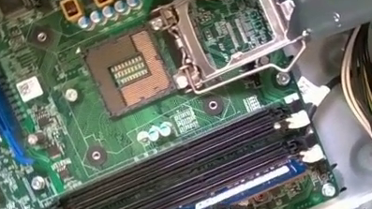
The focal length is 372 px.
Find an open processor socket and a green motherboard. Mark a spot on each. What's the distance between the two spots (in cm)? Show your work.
Open processor socket: at (129, 69), depth ≈ 21.2 cm
Green motherboard: at (45, 27), depth ≈ 21.0 cm
Difference in the image plane ≈ 5.4 cm
Depth difference = 21.2 − 21.0 = 0.2 cm
Distance = √(difference in the image plane² + depth difference²) = √(5.4² + 0.2²) = 5.4 cm
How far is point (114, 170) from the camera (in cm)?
21.8
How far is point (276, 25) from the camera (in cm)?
18.8
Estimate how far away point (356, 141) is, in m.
0.228
